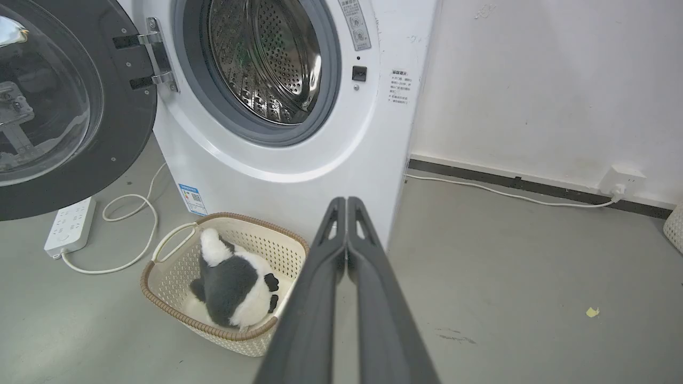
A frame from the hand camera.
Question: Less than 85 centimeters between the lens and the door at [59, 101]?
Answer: Yes

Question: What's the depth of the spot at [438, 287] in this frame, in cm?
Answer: I'd say 64.9 centimeters.

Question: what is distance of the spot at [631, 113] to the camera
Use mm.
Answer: The spot at [631, 113] sits about 716 millimeters away.

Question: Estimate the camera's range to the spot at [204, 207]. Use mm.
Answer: It's roughly 744 millimeters from the lens.

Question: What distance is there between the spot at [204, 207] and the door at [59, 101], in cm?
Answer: Looks like 39.1 centimeters.

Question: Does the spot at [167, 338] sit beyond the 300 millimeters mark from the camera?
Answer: Yes

